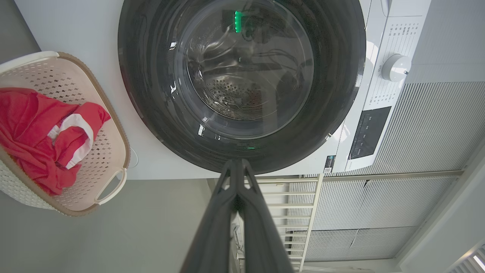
- Check whether the white dial located at (396, 67) measures more than 9 cm from side to side.
- no
- So how far away from us is the white dial located at (396, 67) in this picture? I need it in centimeters.
- 36.7 cm
